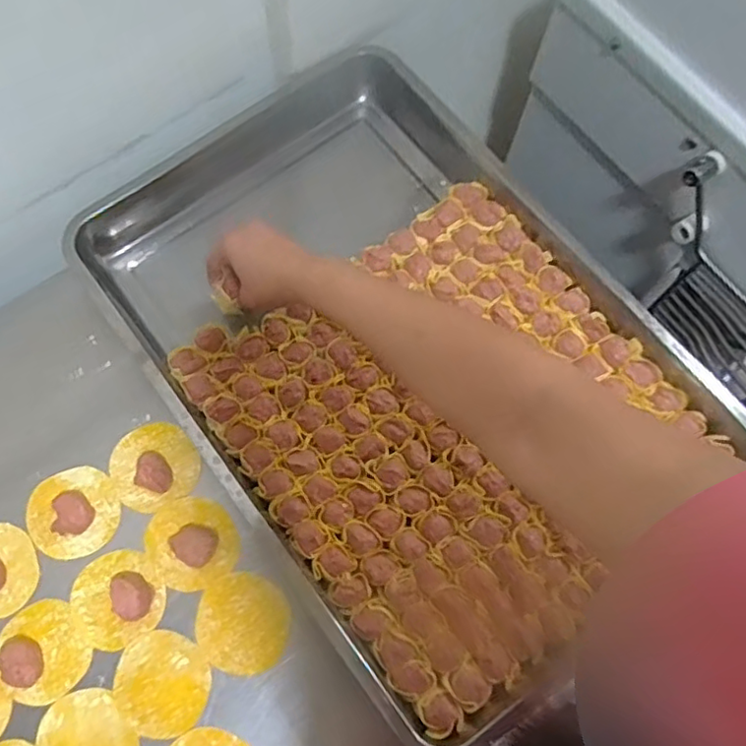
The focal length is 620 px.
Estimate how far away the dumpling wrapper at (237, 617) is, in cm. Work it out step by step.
Edges: (242, 571), (242, 676)
True span ≈ 9.1 cm
Apparent span = 676 - 571 = 105 px
Depth = focal length * true span / apparent span = 620 * 9.1 / 105 = 53.7 cm
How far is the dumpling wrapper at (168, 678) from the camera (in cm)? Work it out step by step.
Edges: (161, 629), (161, 740)
True span ≈ 9.5 cm
Apparent span = 740 - 629 = 111 px
Depth = focal length * true span / apparent span = 620 * 9.5 / 111 = 53.1 cm
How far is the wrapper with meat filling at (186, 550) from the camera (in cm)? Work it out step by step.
Edges: (144, 541), (240, 541)
True span ≈ 8.5 cm
Apparent span = 240 - 144 = 96 px
Depth = focal length * true span / apparent span = 620 * 8.5 / 96 = 54.9 cm
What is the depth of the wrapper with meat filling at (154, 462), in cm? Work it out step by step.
Edges: (113, 485), (194, 446)
True span ≈ 8.2 cm
Apparent span = sqrt((194 - 113)^2 + (485 - 446)^2) = 90 px
Depth = focal length * true span / apparent span = 620 * 8.2 / 90 = 56.5 cm
